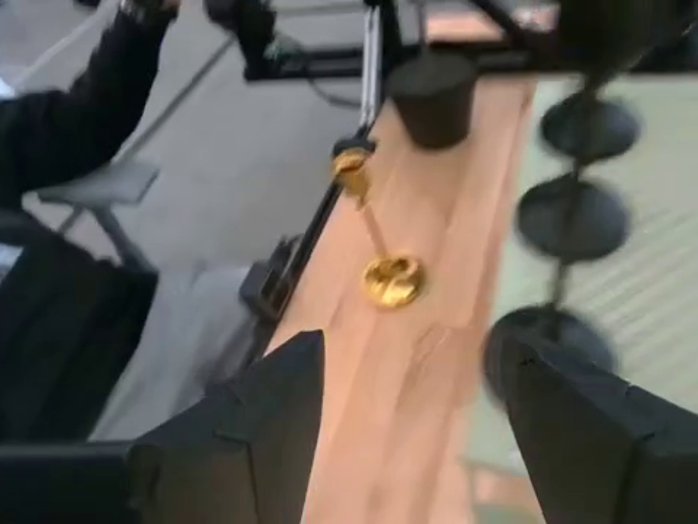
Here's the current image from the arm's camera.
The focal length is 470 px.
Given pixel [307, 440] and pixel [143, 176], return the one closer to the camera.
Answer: pixel [307, 440]
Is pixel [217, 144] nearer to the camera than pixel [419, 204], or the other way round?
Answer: pixel [419, 204]
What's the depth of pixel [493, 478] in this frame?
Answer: about 35.5 cm
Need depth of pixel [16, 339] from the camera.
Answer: about 65.8 cm
